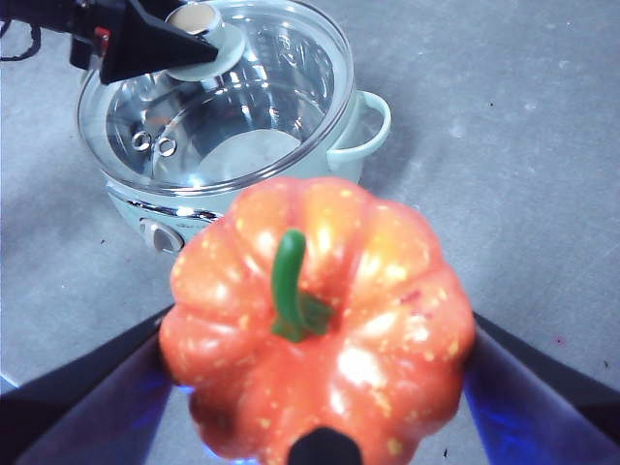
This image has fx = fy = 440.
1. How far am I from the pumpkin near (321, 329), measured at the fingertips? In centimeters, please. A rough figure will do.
Around 4 centimeters to the pumpkin near (321, 329).
